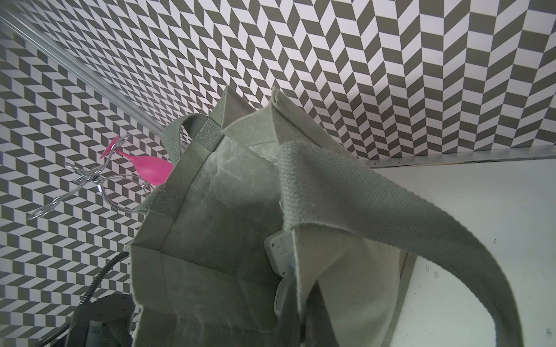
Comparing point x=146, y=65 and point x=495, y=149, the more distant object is point x=146, y=65.
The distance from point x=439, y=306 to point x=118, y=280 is 92 centimeters.
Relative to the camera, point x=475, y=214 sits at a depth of 32 centimeters.
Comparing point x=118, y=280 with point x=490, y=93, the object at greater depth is point x=118, y=280.
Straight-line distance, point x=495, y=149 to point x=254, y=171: 43 centimeters.
